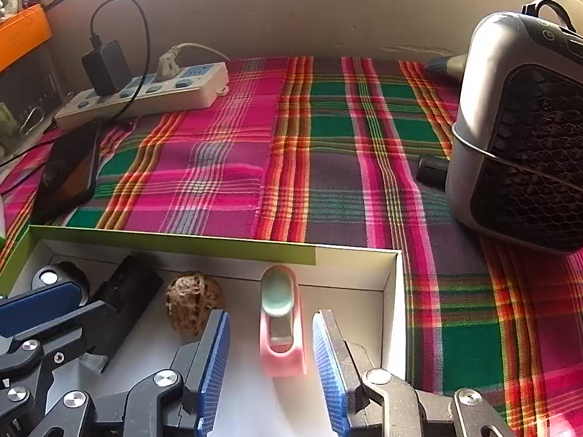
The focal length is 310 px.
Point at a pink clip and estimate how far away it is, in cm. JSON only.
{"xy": [283, 356], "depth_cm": 11.9}
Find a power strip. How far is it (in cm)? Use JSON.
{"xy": [199, 84], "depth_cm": 28.6}
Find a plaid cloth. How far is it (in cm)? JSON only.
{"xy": [310, 150], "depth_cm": 22.7}
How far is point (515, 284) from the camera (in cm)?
13.7
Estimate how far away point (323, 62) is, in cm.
34.2
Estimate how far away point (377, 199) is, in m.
0.19
